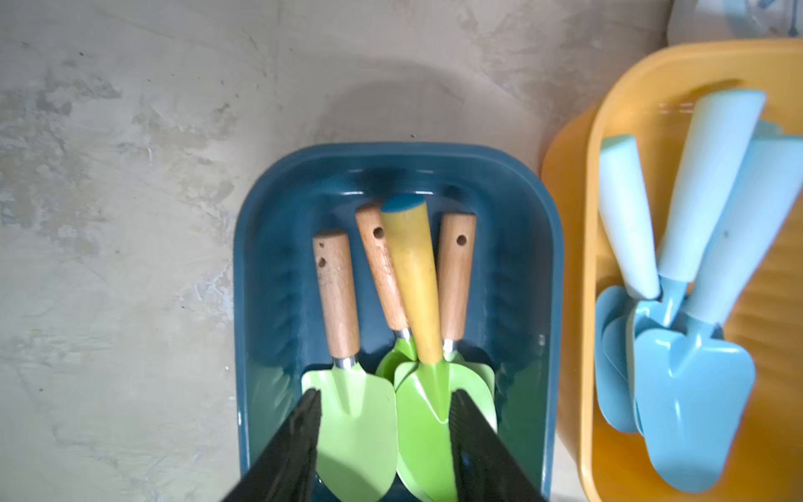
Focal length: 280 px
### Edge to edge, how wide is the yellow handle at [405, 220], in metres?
0.022 metres

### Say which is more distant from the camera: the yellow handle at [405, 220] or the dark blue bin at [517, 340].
The dark blue bin

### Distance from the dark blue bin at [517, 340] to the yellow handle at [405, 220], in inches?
4.0 inches

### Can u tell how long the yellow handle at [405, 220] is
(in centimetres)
10.0 centimetres

